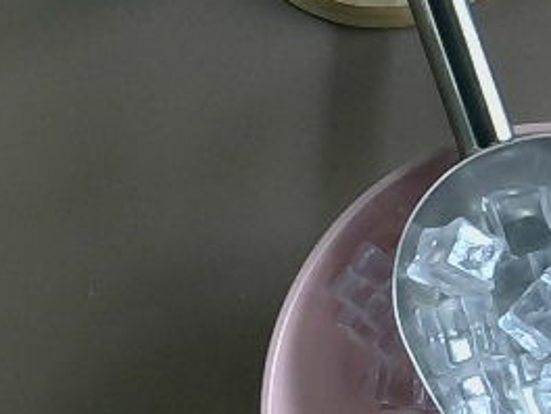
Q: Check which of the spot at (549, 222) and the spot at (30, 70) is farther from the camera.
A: the spot at (30, 70)
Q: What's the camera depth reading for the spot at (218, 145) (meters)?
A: 0.443 m
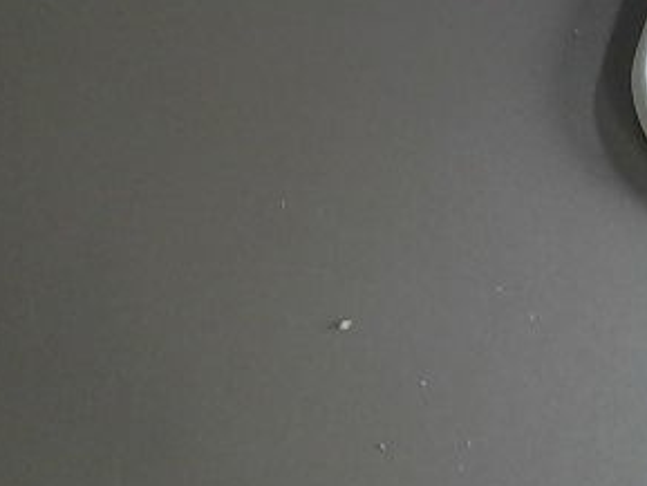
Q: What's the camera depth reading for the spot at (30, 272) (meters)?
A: 0.265 m
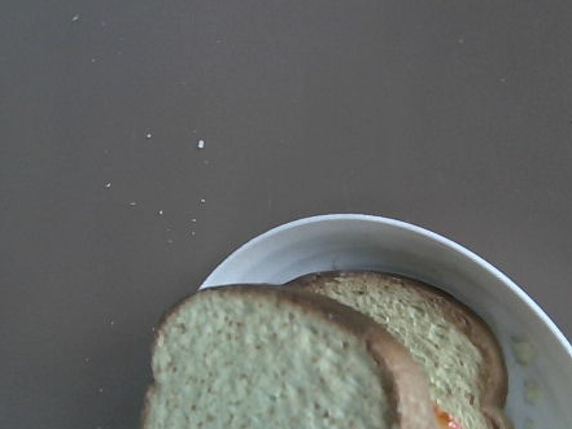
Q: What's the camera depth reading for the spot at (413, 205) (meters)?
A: 0.239 m
